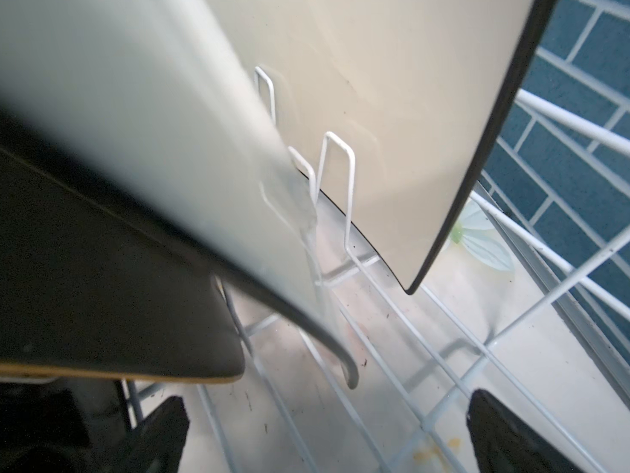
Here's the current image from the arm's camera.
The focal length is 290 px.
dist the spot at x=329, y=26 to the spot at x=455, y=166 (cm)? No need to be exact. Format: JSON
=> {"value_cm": 7}
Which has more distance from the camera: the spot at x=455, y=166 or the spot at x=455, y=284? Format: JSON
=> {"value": "spot at x=455, y=284"}
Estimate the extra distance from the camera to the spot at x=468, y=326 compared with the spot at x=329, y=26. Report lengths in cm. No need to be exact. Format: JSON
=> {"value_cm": 7}
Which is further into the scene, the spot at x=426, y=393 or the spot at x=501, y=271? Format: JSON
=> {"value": "spot at x=501, y=271"}
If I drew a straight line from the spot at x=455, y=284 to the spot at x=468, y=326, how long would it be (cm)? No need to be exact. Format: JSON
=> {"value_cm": 3}
